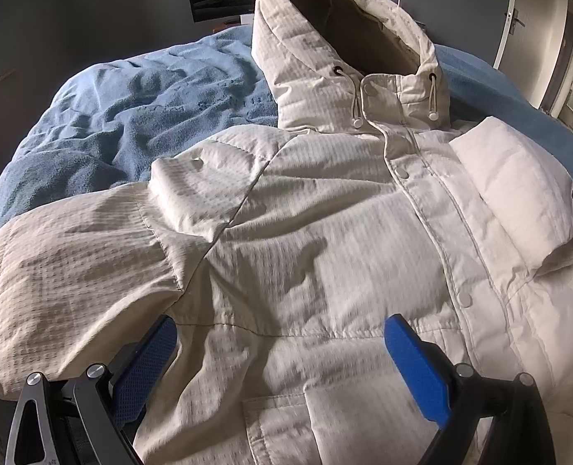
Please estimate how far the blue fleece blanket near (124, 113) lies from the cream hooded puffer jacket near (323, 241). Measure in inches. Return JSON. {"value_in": 16.3}
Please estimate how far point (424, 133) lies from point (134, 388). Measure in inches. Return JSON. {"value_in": 14.4}
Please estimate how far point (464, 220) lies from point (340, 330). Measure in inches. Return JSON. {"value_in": 7.0}
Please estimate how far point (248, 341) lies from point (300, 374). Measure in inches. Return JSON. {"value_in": 1.5}
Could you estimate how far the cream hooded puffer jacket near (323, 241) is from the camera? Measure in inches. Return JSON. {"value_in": 7.9}
